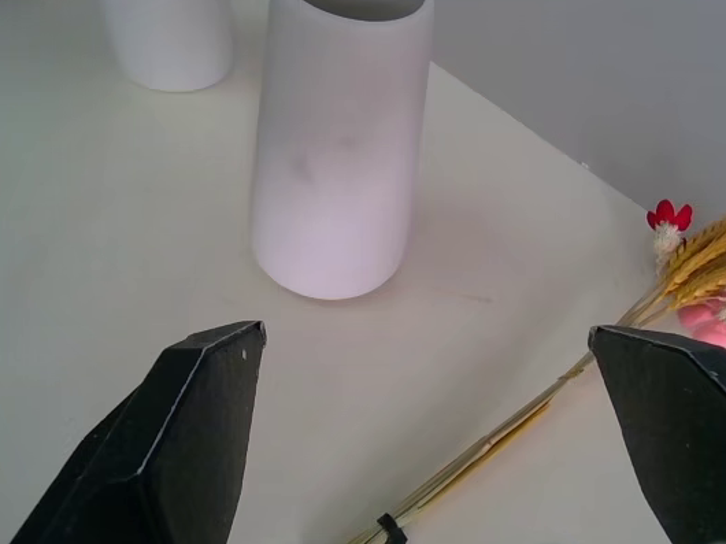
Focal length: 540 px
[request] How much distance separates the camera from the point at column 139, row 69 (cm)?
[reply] ~33.9 centimetres
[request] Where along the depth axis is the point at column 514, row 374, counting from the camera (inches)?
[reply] ~10.6 inches
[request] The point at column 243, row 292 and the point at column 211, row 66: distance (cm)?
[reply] ~17.2 centimetres
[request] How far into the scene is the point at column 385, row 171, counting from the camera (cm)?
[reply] ~22.2 centimetres
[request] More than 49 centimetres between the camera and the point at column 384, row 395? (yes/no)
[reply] No
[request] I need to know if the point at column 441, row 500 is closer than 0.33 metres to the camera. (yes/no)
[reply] Yes
